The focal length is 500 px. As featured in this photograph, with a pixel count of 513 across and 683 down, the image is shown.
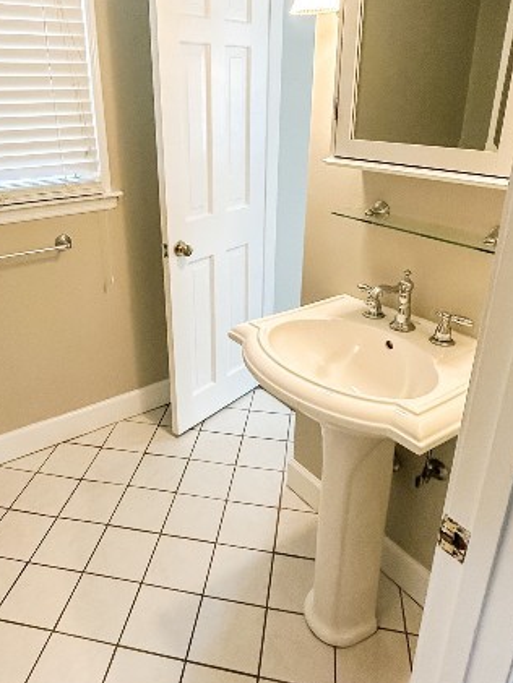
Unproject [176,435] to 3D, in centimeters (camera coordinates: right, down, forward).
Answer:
(-38, 41, 232)

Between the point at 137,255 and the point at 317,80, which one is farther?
the point at 137,255

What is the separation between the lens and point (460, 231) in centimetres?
128

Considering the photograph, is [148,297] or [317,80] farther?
[148,297]

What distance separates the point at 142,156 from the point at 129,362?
0.96 m

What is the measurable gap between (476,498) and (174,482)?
155 cm

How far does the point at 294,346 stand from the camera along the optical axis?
4.63 feet

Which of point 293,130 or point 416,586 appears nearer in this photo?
point 416,586

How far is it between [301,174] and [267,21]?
0.79m

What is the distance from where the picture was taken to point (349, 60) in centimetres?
129

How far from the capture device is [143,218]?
219cm

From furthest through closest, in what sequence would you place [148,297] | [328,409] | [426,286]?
1. [148,297]
2. [426,286]
3. [328,409]

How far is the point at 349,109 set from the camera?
4.34 ft

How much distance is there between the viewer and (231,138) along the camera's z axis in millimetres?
2034

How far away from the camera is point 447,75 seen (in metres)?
1.15

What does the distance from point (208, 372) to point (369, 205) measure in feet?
3.86

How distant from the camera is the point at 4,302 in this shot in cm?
192

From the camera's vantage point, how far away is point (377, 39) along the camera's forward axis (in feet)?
4.09

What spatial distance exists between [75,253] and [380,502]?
4.88 feet

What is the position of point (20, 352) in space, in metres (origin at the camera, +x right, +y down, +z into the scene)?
(-1.00, 0.04, 2.04)

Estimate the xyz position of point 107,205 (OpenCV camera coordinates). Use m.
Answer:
(-0.64, -0.59, 2.04)

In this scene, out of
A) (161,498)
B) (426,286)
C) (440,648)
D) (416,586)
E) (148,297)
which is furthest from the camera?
(148,297)

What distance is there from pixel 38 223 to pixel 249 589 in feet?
4.98
